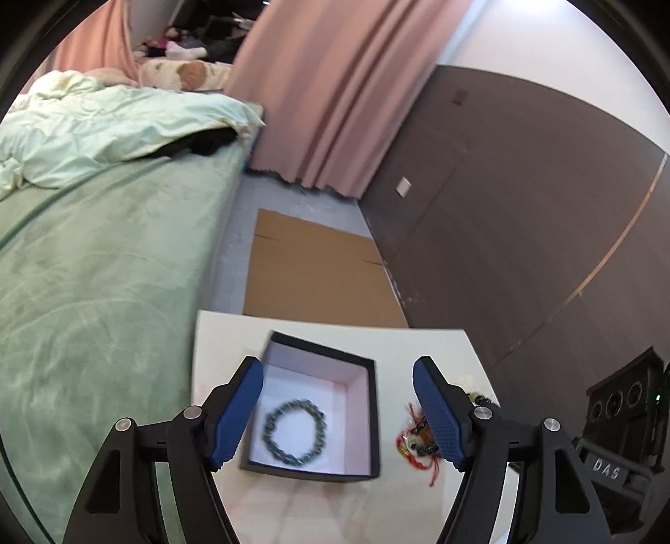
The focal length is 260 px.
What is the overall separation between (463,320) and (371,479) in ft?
2.554

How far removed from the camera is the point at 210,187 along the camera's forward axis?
44.7 cm

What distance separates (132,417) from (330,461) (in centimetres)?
18.2

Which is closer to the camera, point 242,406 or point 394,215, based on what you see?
point 242,406

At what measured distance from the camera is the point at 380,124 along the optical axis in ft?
4.364

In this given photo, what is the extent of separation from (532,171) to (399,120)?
0.962m

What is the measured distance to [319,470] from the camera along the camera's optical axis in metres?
0.181

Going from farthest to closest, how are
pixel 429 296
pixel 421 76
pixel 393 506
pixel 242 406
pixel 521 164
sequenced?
pixel 421 76 > pixel 429 296 > pixel 521 164 > pixel 393 506 > pixel 242 406

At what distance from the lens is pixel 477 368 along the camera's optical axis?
1.213ft

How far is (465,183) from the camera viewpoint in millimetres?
911

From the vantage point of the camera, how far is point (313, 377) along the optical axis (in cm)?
25.2

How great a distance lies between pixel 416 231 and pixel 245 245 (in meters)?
0.753

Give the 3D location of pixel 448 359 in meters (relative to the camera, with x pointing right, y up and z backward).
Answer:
(0.178, -0.133, -0.362)

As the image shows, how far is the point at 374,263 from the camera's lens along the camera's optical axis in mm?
1315

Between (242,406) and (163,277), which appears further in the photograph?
(163,277)

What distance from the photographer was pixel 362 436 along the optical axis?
0.626ft

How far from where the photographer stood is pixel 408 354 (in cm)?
33.7

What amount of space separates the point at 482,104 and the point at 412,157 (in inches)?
20.14

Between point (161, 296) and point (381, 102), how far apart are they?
1494mm

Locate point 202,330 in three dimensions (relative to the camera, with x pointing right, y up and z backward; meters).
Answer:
(-0.135, -0.058, -0.236)

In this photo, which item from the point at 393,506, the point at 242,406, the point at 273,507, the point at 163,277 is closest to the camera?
the point at 242,406

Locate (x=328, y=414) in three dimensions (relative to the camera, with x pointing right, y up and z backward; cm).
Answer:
(-0.7, -13.9, -22.9)

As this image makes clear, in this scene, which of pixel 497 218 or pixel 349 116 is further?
pixel 349 116
